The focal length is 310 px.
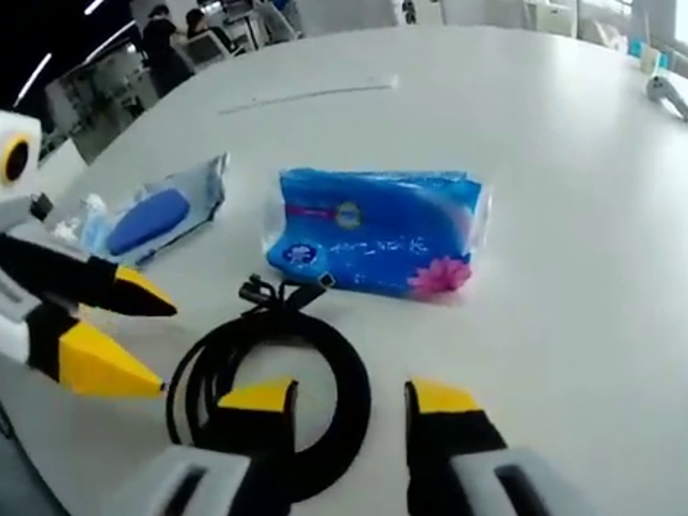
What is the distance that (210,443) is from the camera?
0.062 m

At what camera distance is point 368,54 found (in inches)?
20.57

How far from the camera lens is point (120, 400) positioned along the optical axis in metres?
0.159

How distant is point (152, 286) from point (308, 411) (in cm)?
12.6

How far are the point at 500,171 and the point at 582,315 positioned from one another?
140mm

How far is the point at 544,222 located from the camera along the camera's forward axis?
0.607 ft

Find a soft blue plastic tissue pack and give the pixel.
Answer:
(373, 231)

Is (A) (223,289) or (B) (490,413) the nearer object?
(B) (490,413)

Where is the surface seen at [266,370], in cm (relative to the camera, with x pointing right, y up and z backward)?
(-4.4, -6.4, -16.1)

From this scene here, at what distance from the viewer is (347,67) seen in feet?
1.564

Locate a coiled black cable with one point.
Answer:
(353, 394)

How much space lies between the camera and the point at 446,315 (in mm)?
161

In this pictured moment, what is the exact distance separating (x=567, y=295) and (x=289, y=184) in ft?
0.628

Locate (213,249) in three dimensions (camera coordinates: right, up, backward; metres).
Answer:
(-0.106, 0.006, -0.233)

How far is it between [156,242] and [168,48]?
3.449m

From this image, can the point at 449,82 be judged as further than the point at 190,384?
Yes

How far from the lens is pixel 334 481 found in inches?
4.34

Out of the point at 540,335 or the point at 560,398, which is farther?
the point at 540,335

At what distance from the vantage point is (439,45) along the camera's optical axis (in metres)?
0.512
